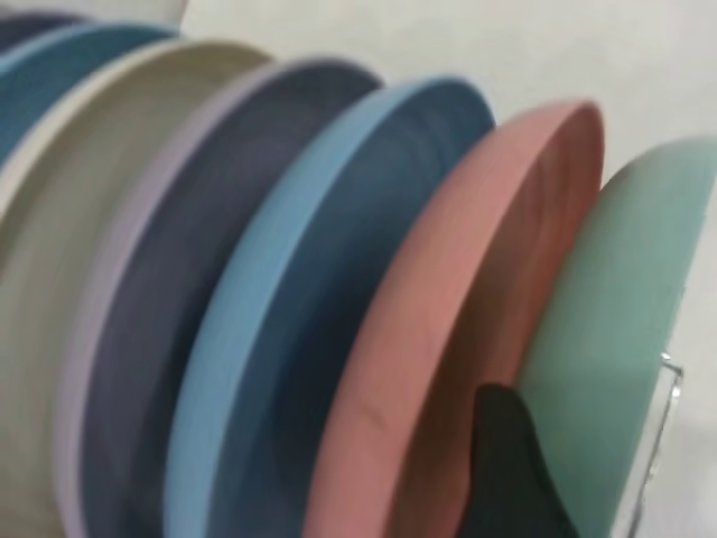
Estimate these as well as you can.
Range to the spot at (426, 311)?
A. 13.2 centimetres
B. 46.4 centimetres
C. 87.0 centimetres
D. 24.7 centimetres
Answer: A. 13.2 centimetres
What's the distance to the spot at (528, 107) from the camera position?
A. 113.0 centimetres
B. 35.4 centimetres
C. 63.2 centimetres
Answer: B. 35.4 centimetres
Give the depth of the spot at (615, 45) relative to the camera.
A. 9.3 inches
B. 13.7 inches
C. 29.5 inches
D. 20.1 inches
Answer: B. 13.7 inches
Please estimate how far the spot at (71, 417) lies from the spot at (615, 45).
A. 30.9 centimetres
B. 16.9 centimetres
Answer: A. 30.9 centimetres
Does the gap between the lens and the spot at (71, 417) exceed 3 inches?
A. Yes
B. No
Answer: A. Yes
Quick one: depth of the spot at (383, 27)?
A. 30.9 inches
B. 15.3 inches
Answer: B. 15.3 inches
